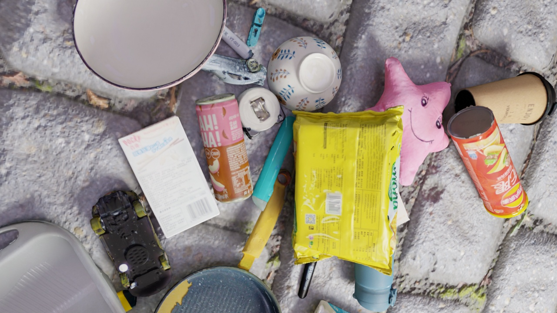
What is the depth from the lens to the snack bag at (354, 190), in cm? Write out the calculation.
Opposite edges: (396, 106), (389, 275)
True size parallel to the image plane: about 24.5 cm
Size in the image = sqrt((396 - 389)^2 + (275 - 106)^2) = 169 px
Focal length: about 400 px
Distance = focal length * true size / size in the image = 400 * 24.5 / 169 = 58.0 cm
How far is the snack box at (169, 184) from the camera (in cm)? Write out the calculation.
Opposite edges: (147, 126), (192, 227)
True size parallel to the image plane: about 15.5 cm
Size in the image = sqrt((192 - 147)^2 + (227 - 126)^2) = 111 px
Distance = focal length * true size / size in the image = 400 * 15.5 / 111 = 55.9 cm
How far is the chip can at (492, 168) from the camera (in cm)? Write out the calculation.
Opposite edges: (464, 108), (512, 217)
True size parallel to the image plane: about 19.9 cm
Size in the image = sqrt((512 - 464)^2 + (217 - 108)^2) = 119 px
Distance = focal length * true size / size in the image = 400 * 19.9 / 119 = 66.9 cm
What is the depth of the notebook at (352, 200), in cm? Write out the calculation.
Opposite edges: (353, 148), (353, 262)
True size parallel to the image plane: about 18.9 cm
Size in the image = 262 - 148 = 114 px
Distance = focal length * true size / size in the image = 400 * 18.9 / 114 = 66.3 cm
